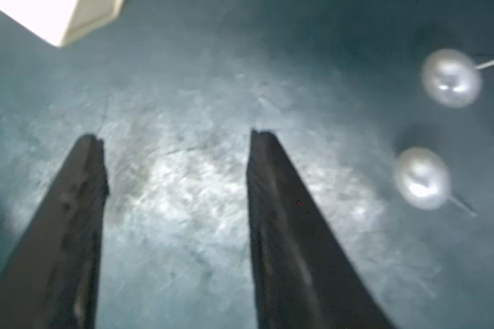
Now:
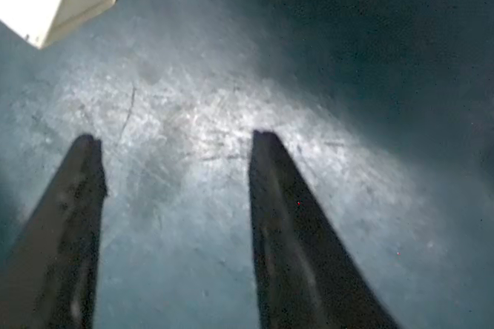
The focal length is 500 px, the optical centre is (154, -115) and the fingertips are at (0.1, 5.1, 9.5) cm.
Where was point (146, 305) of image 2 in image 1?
[120, 294]
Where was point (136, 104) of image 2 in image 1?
[109, 109]
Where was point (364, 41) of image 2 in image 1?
[293, 40]
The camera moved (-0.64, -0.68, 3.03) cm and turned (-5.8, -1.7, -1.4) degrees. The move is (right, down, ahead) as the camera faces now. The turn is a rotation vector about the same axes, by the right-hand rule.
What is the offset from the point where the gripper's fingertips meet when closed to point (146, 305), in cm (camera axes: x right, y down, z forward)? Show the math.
In image 1: (120, 294)
Lens distortion: small
Without the rotation = (120, 294) rotated by (5.8, 1.7, 1.4) degrees = (128, 214)
Disparity in y = 214 − 305 = -91 px
Pixels from centre = 214 − (-115) = 329 px
Depth = (focal length × move down − pixels from centre × move ahead) / disparity = (500 × (-0.68) − 329 × 3.03) / (-91) = (-340 − 996.87) / (-91) = -1336.87 / (-91) = 14.7 cm
Right of the camera ≈ -0.2 cm
Down from the camera ≈ 11.6 cm
Offset = (right, down, depth) − fingertips = (-0.2, 11.6, 14.7) − (0.1, 5.1, 9.5) = (-0.3, 6.5, 5.2) cm
Is that point where the fingertips would close? no
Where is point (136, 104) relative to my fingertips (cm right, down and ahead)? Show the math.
In image 1: (109, 109)
Lens distortion: small
Without the rotation = (109, 109) rotated by (5.8, 1.7, 1.4) degrees = (121, 49)
Disparity in y = 49 − 104 = -55 px
Pixels from centre = 49 − (-115) = 164 px
Depth = (focal length × move down − pixels from centre × move ahead) / disparity = (500 × (-0.68) − 164 × 3.03) / (-55) = (-340 − 496.92) / (-55) = -836.92 / (-55) = 15.2 cm
Right of the camera ≈ -0.6 cm
Down from the camera ≈ 6.2 cm
Offset = (right, down, depth) − fingertips = (-0.6, 6.2, 15.2) − (0.1, 5.1, 9.5) = (-0.7, 1.1, 5.7) cm
Is that point where the fingertips would close? no
